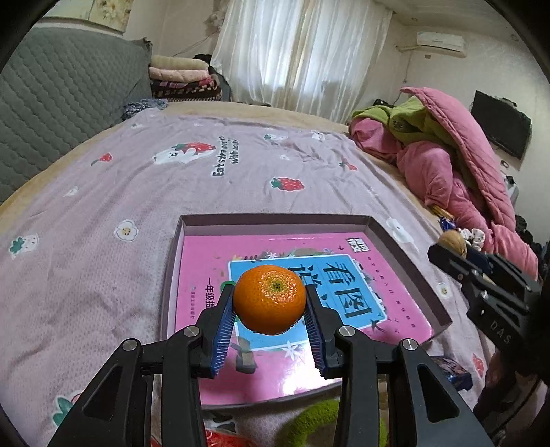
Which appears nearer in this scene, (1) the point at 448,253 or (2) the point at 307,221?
(1) the point at 448,253

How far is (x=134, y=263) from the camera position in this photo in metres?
0.21

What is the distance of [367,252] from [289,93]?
104.58 inches

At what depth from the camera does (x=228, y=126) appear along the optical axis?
690 mm

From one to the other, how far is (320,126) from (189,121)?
73.6cm

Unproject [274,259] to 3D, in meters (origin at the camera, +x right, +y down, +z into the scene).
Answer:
(0.004, 0.030, 0.264)

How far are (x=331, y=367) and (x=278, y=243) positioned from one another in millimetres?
230

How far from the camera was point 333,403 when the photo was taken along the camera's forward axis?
0.11 m

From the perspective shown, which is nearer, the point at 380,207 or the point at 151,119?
the point at 380,207

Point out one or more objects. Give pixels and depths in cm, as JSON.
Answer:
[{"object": "orange mandarin", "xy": [270, 298], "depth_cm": 9.6}, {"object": "shallow box", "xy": [405, 257], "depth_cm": 26.4}, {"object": "walnut", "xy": [454, 242], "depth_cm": 12.8}, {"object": "pink book", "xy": [213, 261], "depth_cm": 24.6}, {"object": "pink strawberry-print bedspread", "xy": [138, 178], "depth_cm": 33.9}]

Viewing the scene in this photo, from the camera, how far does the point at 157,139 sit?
1.672 feet

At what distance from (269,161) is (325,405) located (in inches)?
19.81

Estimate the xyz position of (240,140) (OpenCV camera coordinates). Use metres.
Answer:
(-0.092, -0.285, 0.585)

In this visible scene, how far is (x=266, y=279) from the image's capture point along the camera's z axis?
0.10 m

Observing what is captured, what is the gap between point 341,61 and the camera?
1.98 m

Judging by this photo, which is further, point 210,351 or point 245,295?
point 245,295

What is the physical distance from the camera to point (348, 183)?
19.80 inches

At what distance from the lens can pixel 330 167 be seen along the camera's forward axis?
554 mm
